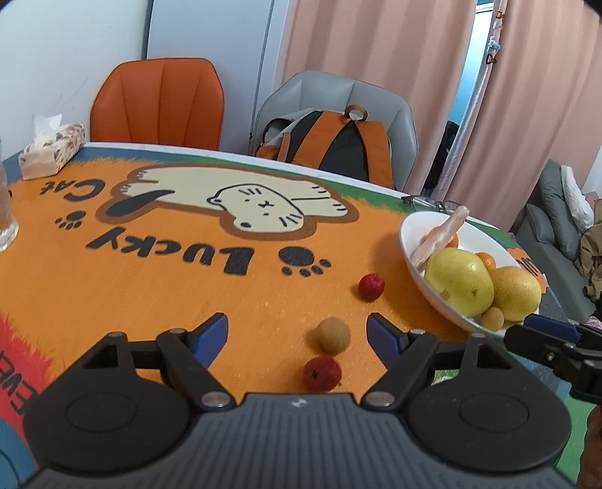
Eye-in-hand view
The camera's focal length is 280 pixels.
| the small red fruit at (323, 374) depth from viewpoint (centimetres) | 16.9 |
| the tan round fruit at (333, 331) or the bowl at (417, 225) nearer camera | tan round fruit |
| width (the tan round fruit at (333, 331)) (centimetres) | 2.5 |
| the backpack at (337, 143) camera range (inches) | 26.3 |
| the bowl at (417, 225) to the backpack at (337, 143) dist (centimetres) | 42.6 |
